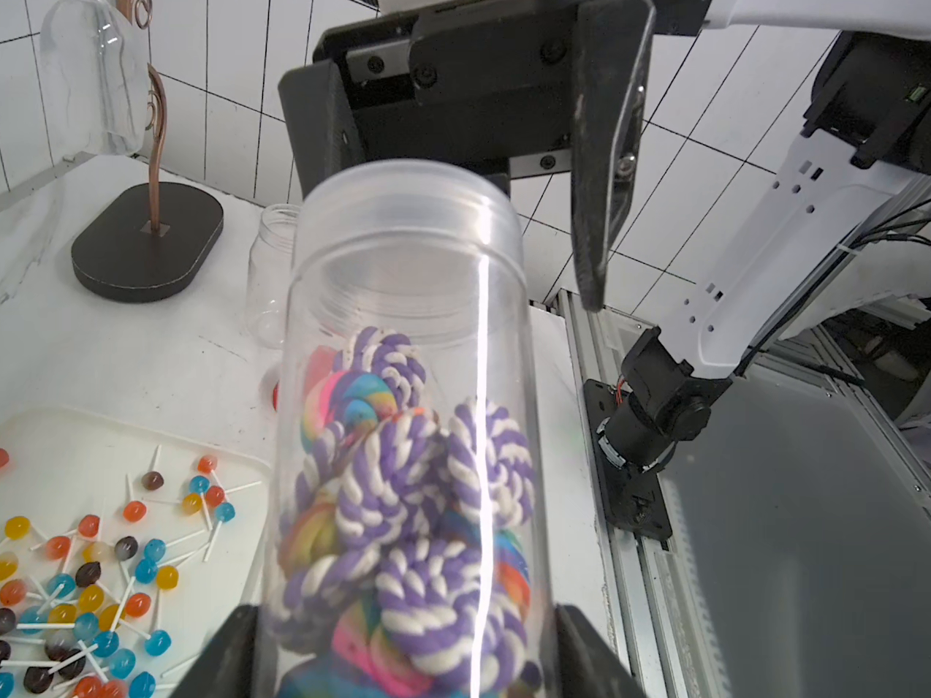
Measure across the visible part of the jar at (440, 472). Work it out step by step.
True size ≈ 4.2 cm
Edge pixels: (277, 475), (538, 471)
Apparent size = √((538 − 277)² + (475 − 471)²) = 261 px
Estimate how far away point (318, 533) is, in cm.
7.1
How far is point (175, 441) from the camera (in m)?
0.408
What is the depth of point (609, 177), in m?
0.122
